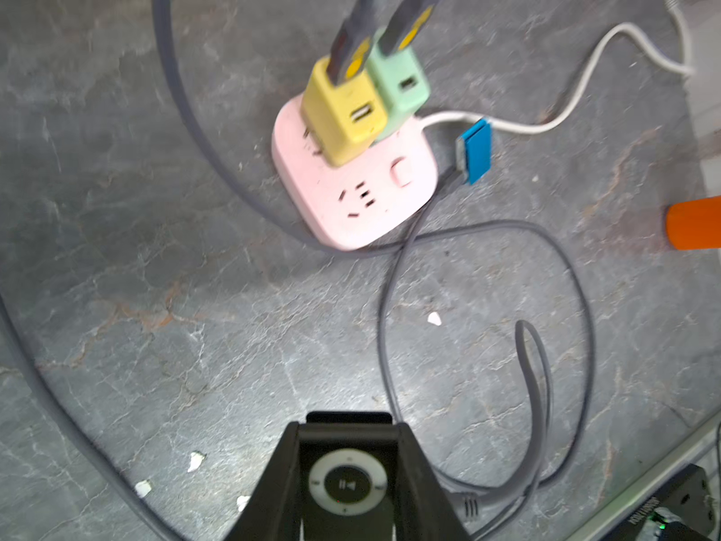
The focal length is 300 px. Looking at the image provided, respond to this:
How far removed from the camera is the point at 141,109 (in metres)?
0.173

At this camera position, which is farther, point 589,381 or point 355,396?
point 589,381

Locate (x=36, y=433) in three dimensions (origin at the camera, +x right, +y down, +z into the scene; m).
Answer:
(-0.175, 0.082, 0.154)

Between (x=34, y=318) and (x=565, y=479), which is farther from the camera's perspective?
(x=565, y=479)

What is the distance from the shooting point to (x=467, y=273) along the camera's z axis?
0.853 feet

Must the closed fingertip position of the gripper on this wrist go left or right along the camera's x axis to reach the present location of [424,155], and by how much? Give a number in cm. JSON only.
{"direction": "right", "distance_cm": 4.8}

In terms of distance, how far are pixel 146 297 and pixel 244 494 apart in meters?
0.133

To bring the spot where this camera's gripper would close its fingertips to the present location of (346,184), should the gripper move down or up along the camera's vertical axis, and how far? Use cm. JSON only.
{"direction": "up", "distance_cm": 10.0}

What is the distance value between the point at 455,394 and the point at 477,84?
24.9 centimetres

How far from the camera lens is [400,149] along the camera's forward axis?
204 mm

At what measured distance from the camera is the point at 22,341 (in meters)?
0.152

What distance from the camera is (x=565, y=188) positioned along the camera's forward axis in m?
0.305

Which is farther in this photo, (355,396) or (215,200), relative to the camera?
(355,396)

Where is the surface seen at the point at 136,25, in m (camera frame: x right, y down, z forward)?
(-0.135, -0.138, 0.173)

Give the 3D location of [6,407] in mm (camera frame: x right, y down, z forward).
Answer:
(-186, 67, 150)

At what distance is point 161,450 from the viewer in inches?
6.91

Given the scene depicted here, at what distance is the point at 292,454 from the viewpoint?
74mm

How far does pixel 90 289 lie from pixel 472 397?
0.279m

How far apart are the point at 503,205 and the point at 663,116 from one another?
0.876ft

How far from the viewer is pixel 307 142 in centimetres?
18.0

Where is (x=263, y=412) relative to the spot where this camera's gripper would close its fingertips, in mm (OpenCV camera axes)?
(-60, 38, 101)

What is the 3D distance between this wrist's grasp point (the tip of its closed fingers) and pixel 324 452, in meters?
0.017

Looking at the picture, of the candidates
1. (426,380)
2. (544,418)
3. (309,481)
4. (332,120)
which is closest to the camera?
(309,481)

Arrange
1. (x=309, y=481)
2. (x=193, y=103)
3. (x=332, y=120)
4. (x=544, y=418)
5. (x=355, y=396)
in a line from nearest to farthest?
(x=309, y=481) → (x=332, y=120) → (x=193, y=103) → (x=355, y=396) → (x=544, y=418)

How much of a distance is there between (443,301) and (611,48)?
0.328 metres

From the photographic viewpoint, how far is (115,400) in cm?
16.7

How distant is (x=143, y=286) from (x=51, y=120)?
9.8cm
